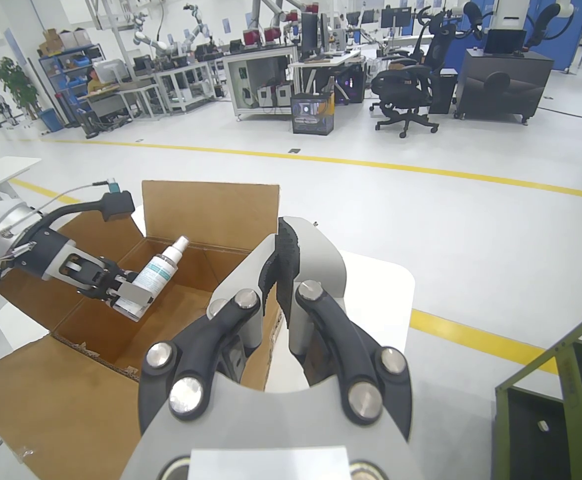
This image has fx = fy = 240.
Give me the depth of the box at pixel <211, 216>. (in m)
0.430 metres
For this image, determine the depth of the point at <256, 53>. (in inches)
117.7 inches
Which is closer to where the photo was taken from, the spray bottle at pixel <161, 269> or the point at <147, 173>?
The spray bottle at pixel <161, 269>
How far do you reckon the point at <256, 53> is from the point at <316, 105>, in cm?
124.0 centimetres
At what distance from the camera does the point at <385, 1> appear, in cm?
425.0 centimetres
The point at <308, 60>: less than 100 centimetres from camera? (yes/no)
No
